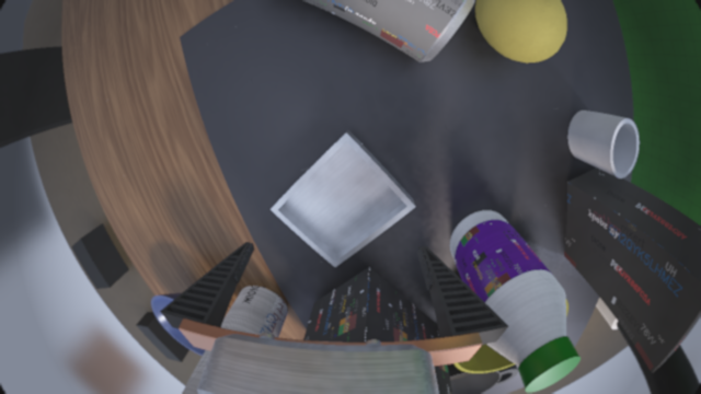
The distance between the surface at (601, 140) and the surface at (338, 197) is 19.3 cm.
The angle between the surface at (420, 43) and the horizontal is 58 deg.
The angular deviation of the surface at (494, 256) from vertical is 0 deg.
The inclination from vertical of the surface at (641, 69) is 0 deg.
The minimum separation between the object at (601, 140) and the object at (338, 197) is 14.0 cm.
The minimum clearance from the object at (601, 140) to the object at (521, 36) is 6.3 cm.
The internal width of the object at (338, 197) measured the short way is 5.7 cm.
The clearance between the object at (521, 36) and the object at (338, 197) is 10.2 cm.
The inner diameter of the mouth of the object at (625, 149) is 3.6 cm.
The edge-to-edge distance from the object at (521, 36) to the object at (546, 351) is 10.7 cm.
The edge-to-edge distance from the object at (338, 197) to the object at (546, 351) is 4.3 cm.
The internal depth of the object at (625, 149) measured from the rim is 4.5 cm.
